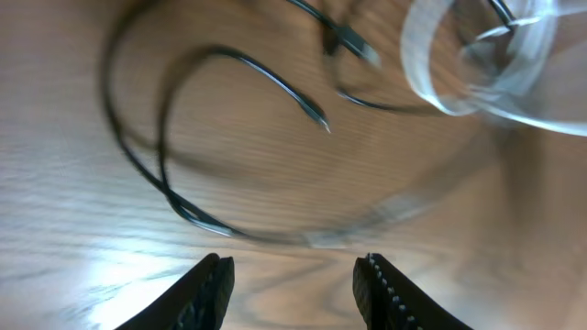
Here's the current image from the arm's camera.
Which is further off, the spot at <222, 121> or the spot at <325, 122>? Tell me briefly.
The spot at <325, 122>, I'd say.
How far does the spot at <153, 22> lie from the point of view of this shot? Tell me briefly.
I'd say 17.7cm.
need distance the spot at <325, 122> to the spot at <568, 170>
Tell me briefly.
Looks like 52.4cm.
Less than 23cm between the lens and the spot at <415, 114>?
No
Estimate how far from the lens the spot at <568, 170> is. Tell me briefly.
It's roughly 51.5cm from the lens.
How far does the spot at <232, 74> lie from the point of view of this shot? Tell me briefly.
I'd estimate 20.6cm.
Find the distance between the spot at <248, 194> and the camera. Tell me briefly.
23.4cm from the camera.
